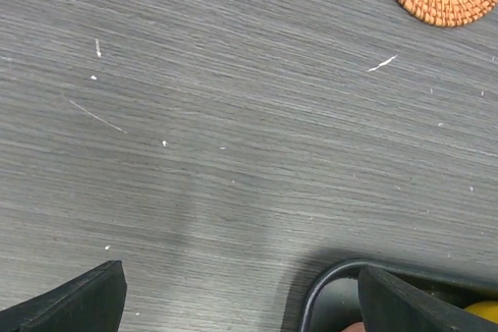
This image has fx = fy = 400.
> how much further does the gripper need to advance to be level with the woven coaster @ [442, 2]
The forward distance from the fingertips along the gripper's axis to the woven coaster @ [442, 2] is 21.7 centimeters.
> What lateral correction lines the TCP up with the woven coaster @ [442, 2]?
Laterally, the woven coaster @ [442, 2] lies away from the gripper tips by 13.9 centimeters to the right.
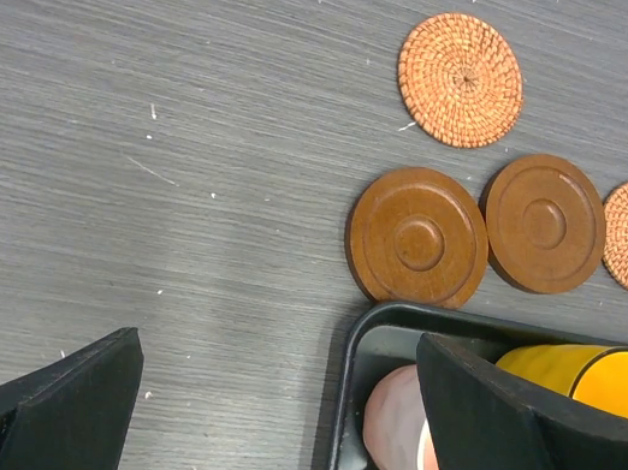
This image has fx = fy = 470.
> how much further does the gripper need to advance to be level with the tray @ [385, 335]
The forward distance from the fingertips along the gripper's axis to the tray @ [385, 335] is 10.4 centimeters.
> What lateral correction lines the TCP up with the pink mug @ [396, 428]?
Laterally, the pink mug @ [396, 428] lies away from the gripper tips by 6.5 centimeters to the right.
